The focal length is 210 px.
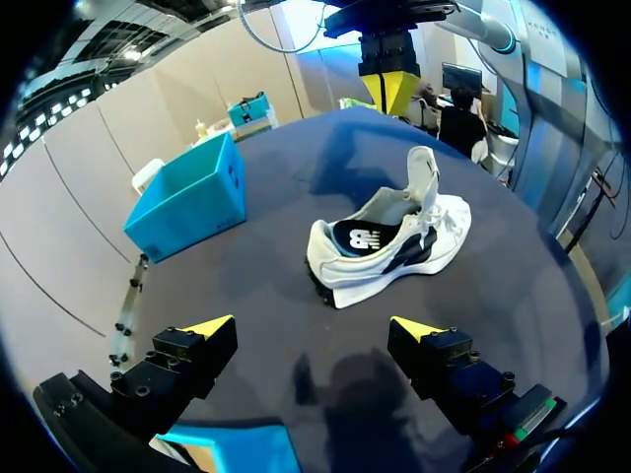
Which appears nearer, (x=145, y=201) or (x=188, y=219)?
(x=188, y=219)

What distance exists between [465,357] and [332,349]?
8.62 inches

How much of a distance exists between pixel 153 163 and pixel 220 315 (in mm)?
2319

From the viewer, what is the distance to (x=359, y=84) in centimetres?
170.4

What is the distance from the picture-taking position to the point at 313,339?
10.29 inches

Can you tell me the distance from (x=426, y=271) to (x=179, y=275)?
48.5 cm

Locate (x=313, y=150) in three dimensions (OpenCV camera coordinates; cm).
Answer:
(-0.2, -29.4, 63.0)

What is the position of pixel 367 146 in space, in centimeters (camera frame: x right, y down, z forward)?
(16.5, -29.2, 58.0)

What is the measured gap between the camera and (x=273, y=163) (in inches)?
24.78

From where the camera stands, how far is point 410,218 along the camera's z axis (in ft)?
0.710

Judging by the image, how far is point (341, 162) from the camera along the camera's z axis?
542 mm

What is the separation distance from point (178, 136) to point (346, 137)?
7.931 feet

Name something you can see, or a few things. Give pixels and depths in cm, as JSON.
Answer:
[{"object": "shoe", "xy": [389, 247], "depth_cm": 22.4}]

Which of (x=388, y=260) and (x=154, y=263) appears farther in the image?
(x=154, y=263)

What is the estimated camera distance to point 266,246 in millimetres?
393

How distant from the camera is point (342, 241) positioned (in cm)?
23.9

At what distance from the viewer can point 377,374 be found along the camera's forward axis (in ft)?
0.692

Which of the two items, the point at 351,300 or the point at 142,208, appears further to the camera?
the point at 142,208
